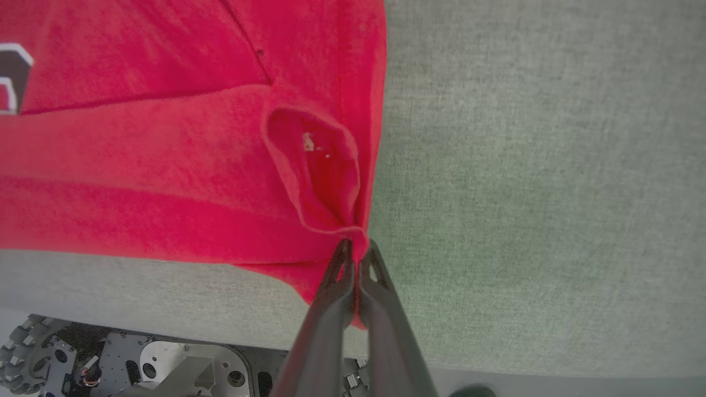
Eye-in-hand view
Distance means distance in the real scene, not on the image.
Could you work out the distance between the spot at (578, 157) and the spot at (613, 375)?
11.6 cm
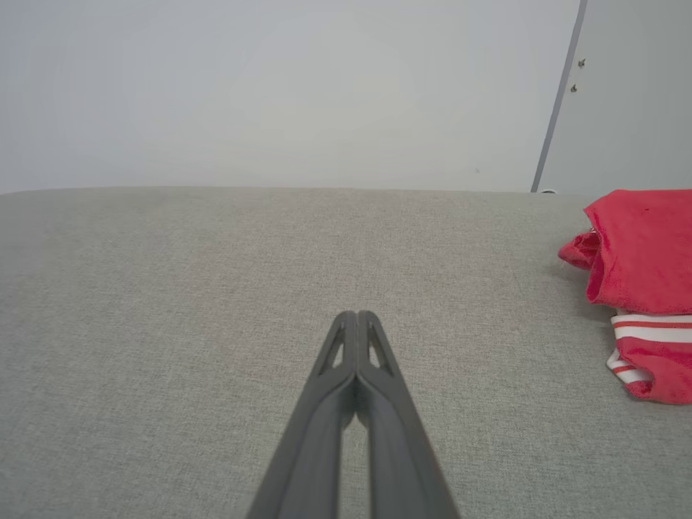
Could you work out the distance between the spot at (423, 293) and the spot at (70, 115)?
77.7 cm
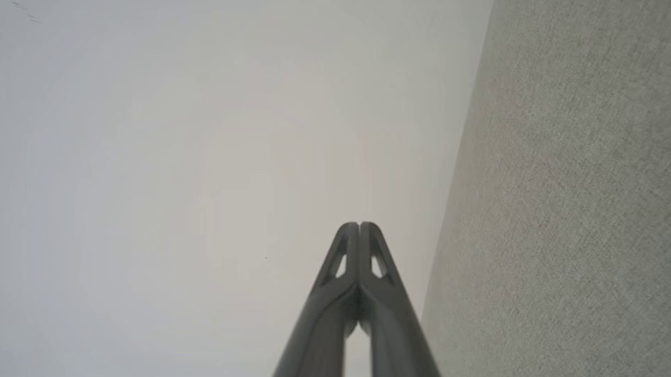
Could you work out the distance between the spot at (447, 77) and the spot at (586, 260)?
43.2 cm
